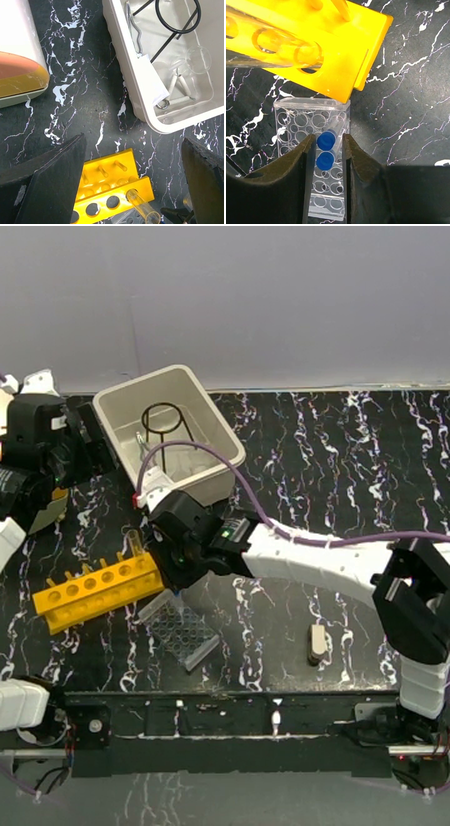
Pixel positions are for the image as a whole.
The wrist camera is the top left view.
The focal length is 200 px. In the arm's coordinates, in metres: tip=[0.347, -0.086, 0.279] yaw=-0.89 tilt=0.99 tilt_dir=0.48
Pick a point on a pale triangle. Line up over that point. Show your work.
Pale triangle: at (179, 91)
Spot straight below the gripper: (94, 133)
Error right in the image ≈ 0.185 m
Error up in the image ≈ 0.093 m
Image right, in the arm's axes = (cos(yaw), sin(yaw)) = (cos(-0.89), sin(-0.89)) = (0.629, -0.777)
Image up, in the arm's axes = (-sin(yaw), cos(yaw)) = (0.777, 0.629)
Move = error right × image right + error up × image up = 0.185 × (0.629, -0.777) + 0.093 × (0.777, 0.629) = (0.189, -0.085) m
Target = tip + move = (0.347, -0.086) + (0.189, -0.085) = (0.536, -0.171) m
Length of the move = √(0.189² + (-0.085)²) = 0.207 m
Already lined up (within 0.02 m)? 0.207 ≥ 0.02, so no
